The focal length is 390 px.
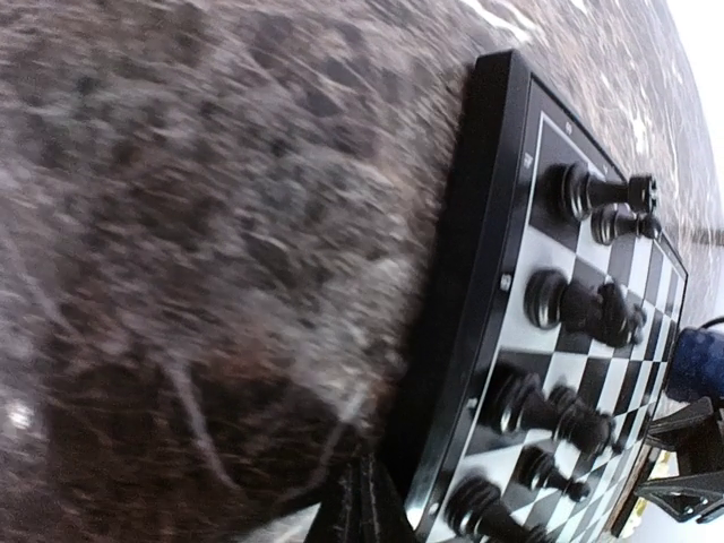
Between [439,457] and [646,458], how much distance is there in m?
0.441

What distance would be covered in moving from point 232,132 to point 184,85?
0.044ft

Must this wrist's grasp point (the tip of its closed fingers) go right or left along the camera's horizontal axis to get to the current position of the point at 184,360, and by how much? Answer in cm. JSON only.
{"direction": "left", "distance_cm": 3.5}

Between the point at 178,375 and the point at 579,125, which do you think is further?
the point at 579,125

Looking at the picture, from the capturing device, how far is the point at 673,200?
0.234 meters

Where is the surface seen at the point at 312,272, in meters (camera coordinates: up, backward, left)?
(0.000, -0.082, 0.008)

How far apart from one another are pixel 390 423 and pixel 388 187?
0.061 metres

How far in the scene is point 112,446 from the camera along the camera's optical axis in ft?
0.206

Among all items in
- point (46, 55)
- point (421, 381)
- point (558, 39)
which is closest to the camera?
point (46, 55)

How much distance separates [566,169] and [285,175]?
86mm

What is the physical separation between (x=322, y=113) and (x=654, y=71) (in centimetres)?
28.0

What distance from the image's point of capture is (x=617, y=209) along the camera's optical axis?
12.1cm

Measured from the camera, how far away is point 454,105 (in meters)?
0.096

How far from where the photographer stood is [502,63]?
91mm

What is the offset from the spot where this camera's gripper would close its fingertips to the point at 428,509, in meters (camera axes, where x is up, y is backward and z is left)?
(-0.013, -0.002, -0.019)

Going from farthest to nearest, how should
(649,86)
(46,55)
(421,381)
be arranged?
(649,86), (421,381), (46,55)

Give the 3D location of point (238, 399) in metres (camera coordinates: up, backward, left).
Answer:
(-0.027, -0.076, 0.024)

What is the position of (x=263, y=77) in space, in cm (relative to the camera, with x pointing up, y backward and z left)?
(3.9, -7.0, 1.8)

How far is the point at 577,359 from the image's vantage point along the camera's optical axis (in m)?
0.125

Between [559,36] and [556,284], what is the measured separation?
0.104 m

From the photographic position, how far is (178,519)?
7.1 centimetres

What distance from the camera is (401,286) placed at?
94mm

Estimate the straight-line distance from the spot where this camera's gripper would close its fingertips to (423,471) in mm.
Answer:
16

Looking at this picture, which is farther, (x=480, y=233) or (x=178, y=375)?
(x=480, y=233)

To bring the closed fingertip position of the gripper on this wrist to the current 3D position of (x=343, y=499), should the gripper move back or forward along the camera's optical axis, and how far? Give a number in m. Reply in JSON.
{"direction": "back", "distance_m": 0.019}

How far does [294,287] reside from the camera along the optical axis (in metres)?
0.080

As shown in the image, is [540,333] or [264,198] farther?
[540,333]
